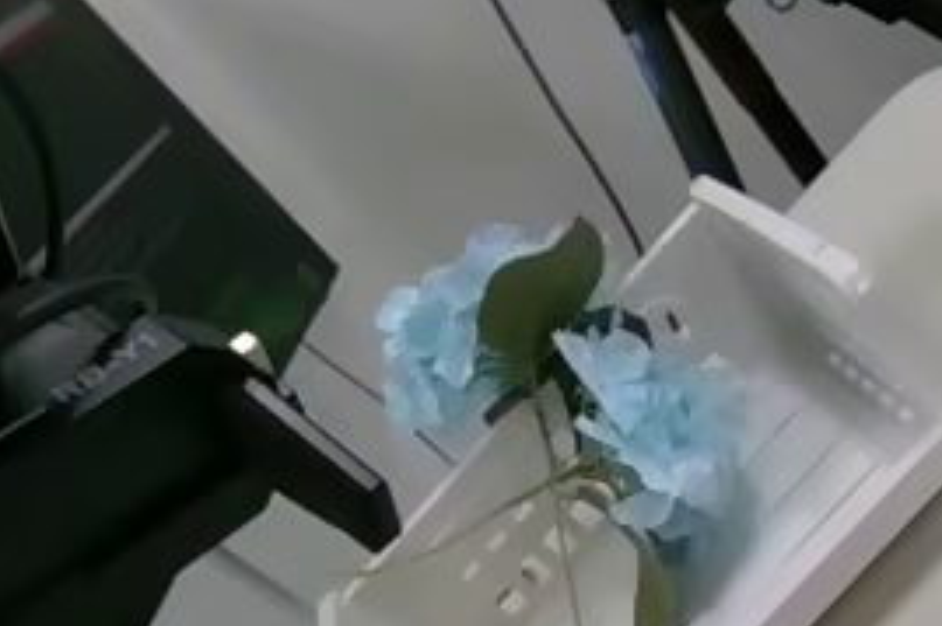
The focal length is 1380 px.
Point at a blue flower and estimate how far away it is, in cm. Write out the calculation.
Pixel: (681, 435)
Endpoints: (640, 338), (692, 535)
Span in pixels = √((692 − 640)² + (535 − 338)²) = 204 px
Real span ≈ 11.3 cm
Depth = focal length × real span / span in pixels = 1380 × 11.3 / 204 = 76.4 cm
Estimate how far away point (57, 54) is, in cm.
202.9
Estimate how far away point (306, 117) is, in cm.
231.6
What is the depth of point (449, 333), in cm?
75.9
